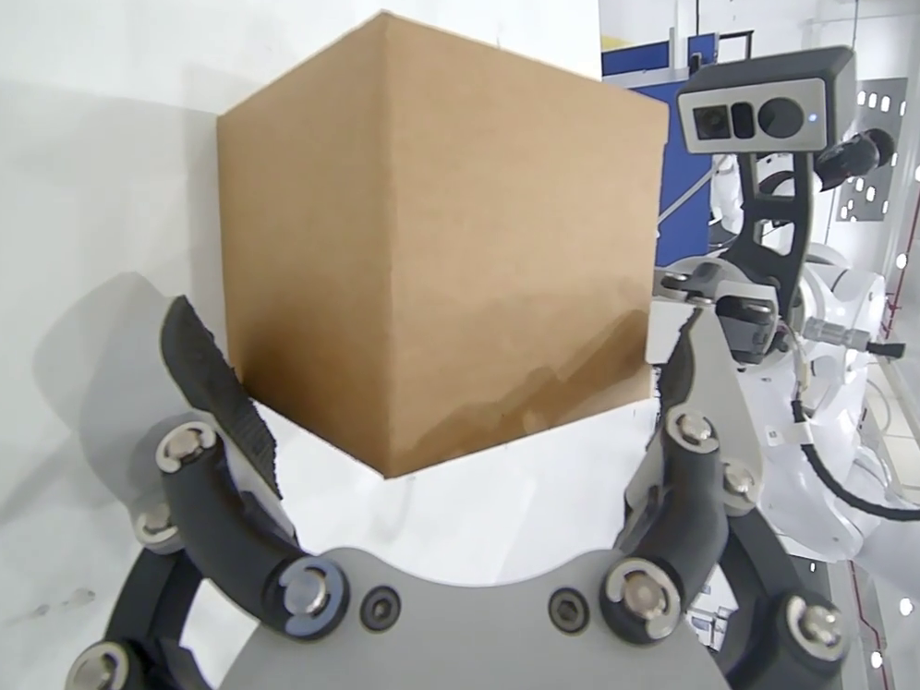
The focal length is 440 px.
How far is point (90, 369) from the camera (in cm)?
9.9
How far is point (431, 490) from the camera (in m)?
0.241
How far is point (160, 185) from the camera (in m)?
0.111
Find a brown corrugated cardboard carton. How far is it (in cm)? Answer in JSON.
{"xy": [441, 211], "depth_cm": 8.7}
